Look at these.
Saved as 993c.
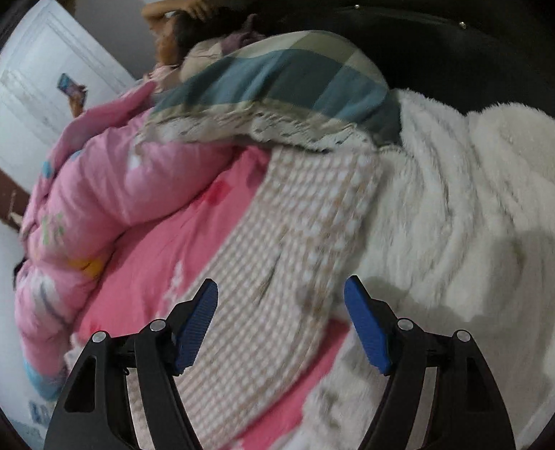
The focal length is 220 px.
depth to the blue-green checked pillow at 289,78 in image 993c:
0.14 m.
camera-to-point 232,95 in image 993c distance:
0.14 m.
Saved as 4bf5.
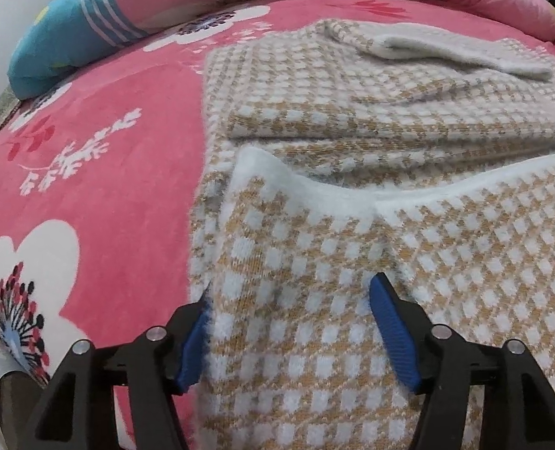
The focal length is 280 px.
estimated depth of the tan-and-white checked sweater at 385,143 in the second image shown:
0.14 m.
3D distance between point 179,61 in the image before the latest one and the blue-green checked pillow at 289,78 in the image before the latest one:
0.55 m.
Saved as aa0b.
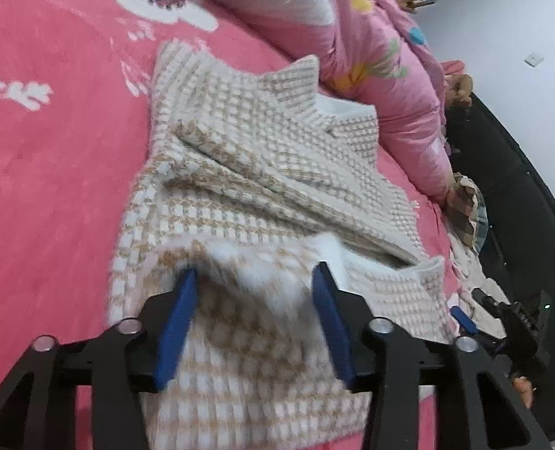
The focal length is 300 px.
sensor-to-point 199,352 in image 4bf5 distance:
0.09 m.
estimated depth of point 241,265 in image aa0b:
0.13 m.
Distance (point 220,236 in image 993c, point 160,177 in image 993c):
0.14 m.
